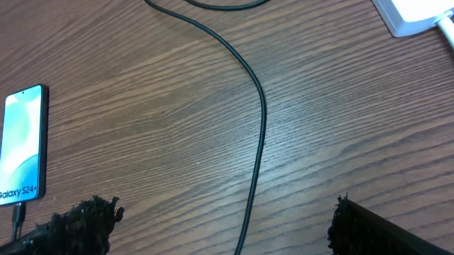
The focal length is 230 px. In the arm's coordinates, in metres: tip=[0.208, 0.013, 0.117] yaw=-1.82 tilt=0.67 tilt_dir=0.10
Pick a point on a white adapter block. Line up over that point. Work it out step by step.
White adapter block: at (410, 16)
Going straight down, the gripper lands at: (260, 189)
Error right in the image ≈ 0.128 m
Error up in the image ≈ 0.143 m
Image right, in the arm's axes = (cos(yaw), sin(yaw)) = (cos(-1.82), sin(-1.82)) = (-0.247, -0.969)
Image up, in the arm's axes = (-sin(yaw), cos(yaw)) = (0.969, -0.247)
Move = error right × image right + error up × image up = 0.128 × (-0.247, -0.969) + 0.143 × (0.969, -0.247) = (0.107, -0.159) m
New position = tip + move = (0.208, 0.013) + (0.107, -0.159) = (0.315, -0.146) m
Distance to move = √(0.107² + (-0.159)²) = 0.192 m
Lined up before moving (within 0.02 m)? 0.192 ≥ 0.02, so no
